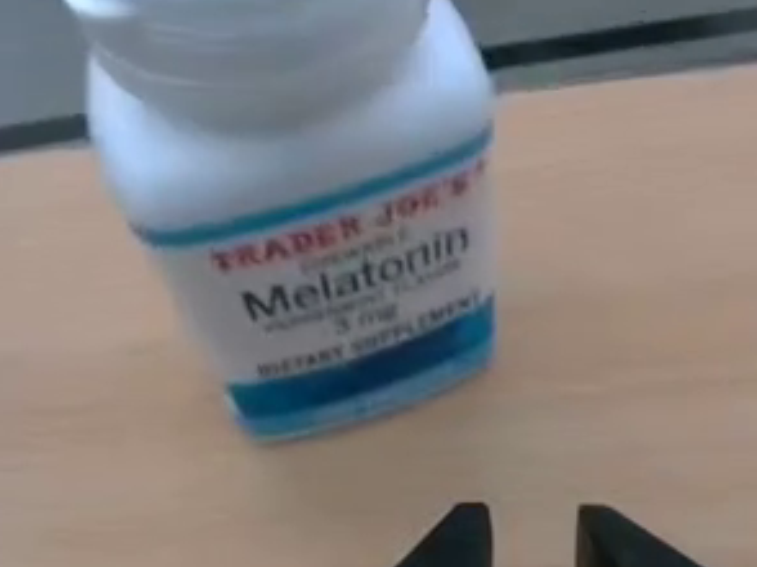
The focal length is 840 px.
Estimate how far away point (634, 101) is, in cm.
18.3
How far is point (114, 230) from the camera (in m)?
0.17
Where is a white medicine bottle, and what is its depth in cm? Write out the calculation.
Position in the image: (292, 176)
Opposite edges: (117, 196), (492, 112)
Apparent size = sqrt((492 - 117)^2 + (196 - 112)^2) = 384 px
Real size ≈ 4.8 cm
Depth = focal length * real size / apparent size = 840 * 4.8 / 384 = 10.5 cm
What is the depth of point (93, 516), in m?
0.14
